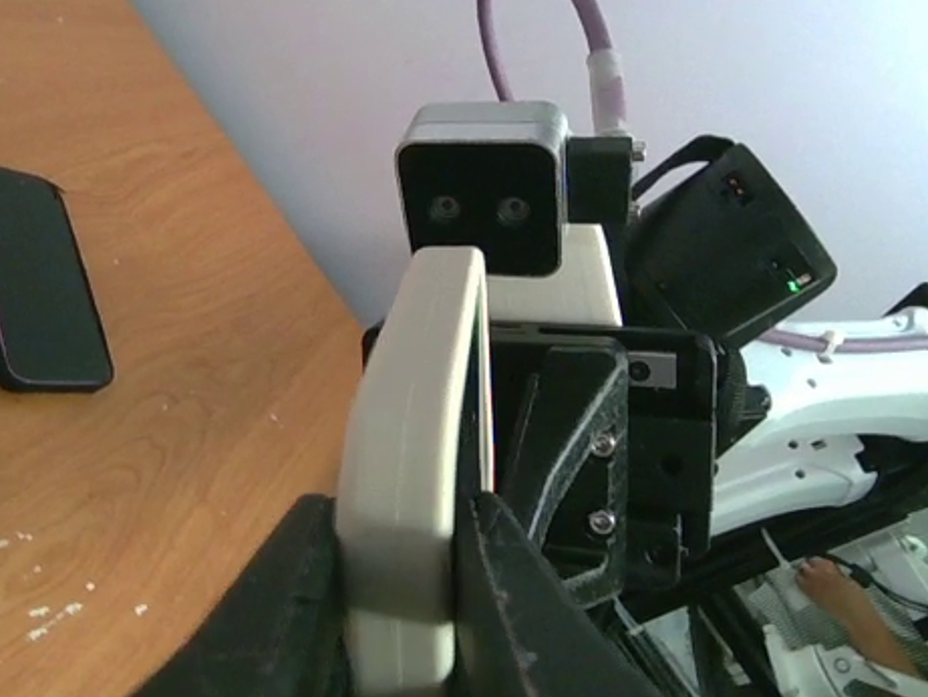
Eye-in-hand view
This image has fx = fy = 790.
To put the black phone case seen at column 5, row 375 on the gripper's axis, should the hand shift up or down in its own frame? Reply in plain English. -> In the gripper's frame, the vertical direction toward the black phone case seen at column 5, row 375 is down.
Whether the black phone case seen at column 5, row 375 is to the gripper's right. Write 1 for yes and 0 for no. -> 0
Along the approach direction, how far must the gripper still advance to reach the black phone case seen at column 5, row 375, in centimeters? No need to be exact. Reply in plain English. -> Along the gripper's pointing direction, the black phone case seen at column 5, row 375 lies ahead of the fingertips by 27 cm.
